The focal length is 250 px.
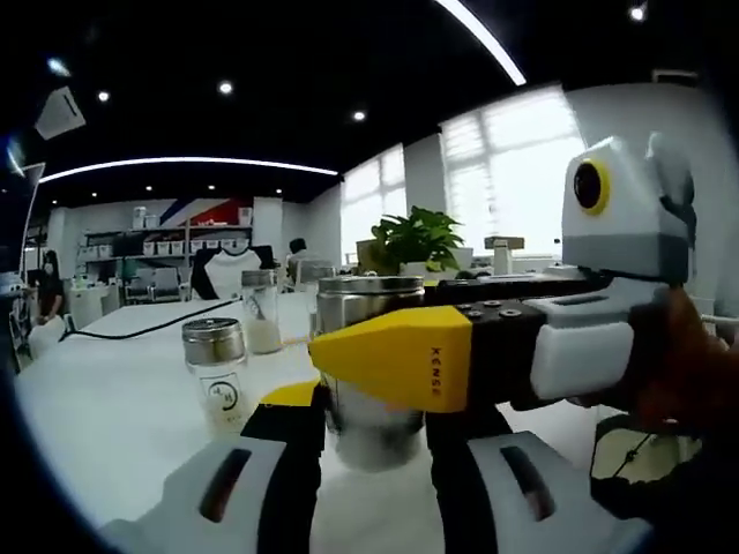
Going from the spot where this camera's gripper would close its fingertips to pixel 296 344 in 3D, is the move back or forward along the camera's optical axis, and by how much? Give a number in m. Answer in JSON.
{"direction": "forward", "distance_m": 0.278}

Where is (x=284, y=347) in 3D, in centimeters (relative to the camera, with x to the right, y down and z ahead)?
(-15.8, 11.9, 38.2)

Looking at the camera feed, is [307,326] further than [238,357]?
Yes

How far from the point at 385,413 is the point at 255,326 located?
333 millimetres

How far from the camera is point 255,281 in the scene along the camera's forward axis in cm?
35.6

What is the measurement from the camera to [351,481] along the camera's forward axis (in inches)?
4.08

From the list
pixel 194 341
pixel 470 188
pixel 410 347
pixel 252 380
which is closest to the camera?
pixel 410 347

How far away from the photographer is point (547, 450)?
0.141 feet

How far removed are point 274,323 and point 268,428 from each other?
1.088 feet

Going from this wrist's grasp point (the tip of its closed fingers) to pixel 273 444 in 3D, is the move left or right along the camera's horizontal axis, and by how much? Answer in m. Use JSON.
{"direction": "left", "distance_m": 0.030}

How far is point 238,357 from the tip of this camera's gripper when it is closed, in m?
0.12

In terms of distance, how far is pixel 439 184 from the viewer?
2.30 meters

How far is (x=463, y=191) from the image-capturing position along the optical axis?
2.17 metres

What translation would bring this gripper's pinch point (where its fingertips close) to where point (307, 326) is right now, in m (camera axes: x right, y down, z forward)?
(-0.161, 0.062, 0.423)

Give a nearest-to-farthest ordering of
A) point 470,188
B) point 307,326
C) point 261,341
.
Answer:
point 261,341 < point 307,326 < point 470,188

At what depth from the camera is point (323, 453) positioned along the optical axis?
0.13 metres

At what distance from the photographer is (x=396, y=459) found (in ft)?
0.30

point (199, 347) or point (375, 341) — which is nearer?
point (375, 341)

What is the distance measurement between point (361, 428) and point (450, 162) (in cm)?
259.2

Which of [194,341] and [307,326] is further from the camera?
[307,326]

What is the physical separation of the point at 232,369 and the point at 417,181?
2.63 meters

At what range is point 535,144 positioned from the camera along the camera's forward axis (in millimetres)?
1536

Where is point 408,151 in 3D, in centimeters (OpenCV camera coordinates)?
(35.2, -145.3, 252.8)

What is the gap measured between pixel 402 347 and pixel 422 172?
2.67 metres

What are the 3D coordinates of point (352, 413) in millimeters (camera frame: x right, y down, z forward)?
(-10, 56, 89)

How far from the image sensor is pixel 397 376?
0.07 m

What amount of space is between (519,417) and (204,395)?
0.25 metres
